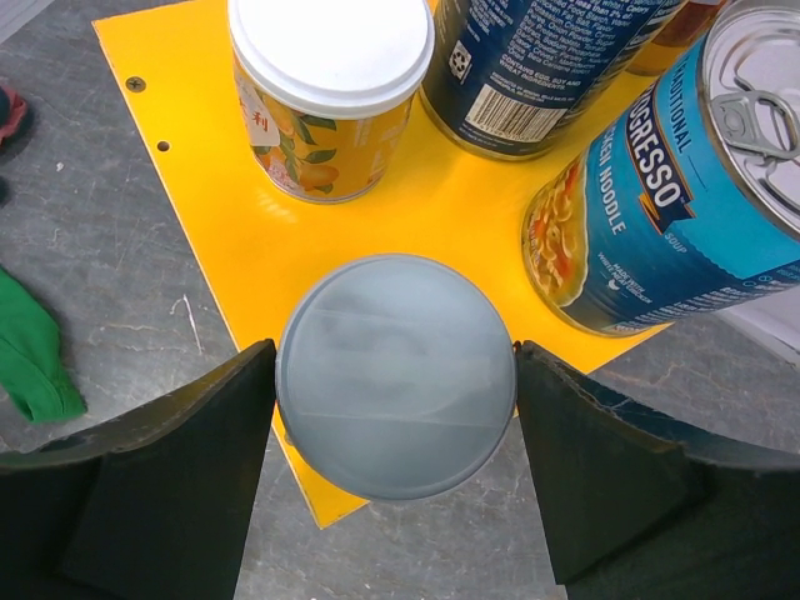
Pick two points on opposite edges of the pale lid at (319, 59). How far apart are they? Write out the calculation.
True size: about 6.0 cm
Edges: (239, 59), (429, 59)
Size in pixels = 429 - 239 = 190 px
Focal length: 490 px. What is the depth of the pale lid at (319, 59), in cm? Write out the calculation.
Depth = focal length * true size / size in pixels = 490 * 6.0 / 190 = 15.5 cm
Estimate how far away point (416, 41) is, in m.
0.157
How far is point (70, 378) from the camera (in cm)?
48.5
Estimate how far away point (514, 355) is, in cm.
14.4
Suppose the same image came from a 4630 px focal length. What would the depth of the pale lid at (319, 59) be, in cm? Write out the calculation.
Depth = focal length * true size / size in pixels = 4630 * 6.0 / 190 = 146.2 cm
